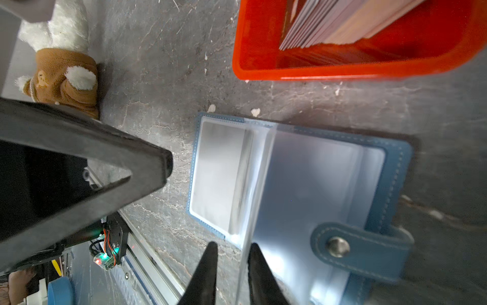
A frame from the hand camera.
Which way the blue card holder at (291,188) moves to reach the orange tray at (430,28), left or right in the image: right.
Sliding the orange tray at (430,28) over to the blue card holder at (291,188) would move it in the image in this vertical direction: down.
